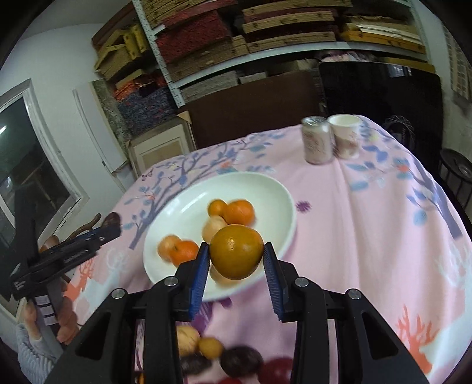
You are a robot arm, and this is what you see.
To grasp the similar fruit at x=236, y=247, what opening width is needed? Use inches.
approximately 1.4 in
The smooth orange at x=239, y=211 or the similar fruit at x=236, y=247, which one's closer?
the similar fruit
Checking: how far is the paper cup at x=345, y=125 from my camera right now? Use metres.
approximately 0.285 m
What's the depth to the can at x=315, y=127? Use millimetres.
approximately 309 mm
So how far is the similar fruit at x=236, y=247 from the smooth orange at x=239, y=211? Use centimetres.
approximately 14.9 cm
